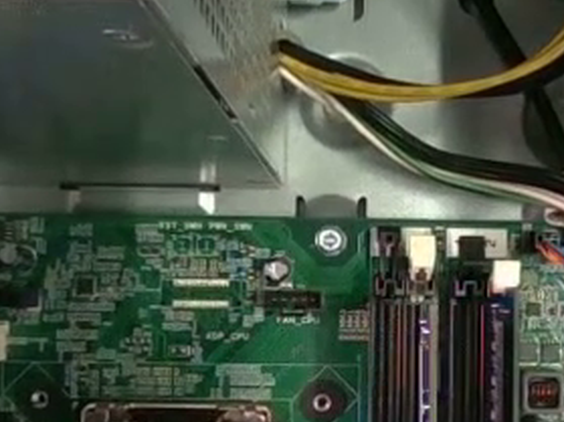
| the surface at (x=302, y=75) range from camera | 20.7 centimetres |
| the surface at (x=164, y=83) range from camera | 11.3 centimetres |
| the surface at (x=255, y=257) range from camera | 21.8 centimetres |
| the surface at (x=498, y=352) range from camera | 19.9 centimetres |
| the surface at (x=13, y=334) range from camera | 22.2 centimetres |
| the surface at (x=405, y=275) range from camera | 20.9 centimetres |
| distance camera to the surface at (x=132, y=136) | 15.4 centimetres |
